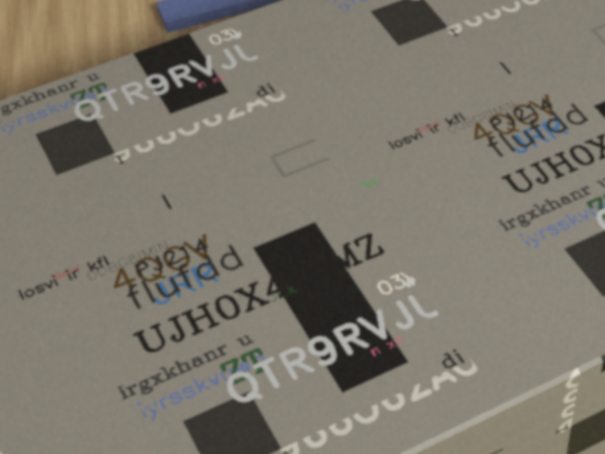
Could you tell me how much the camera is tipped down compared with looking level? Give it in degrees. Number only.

50

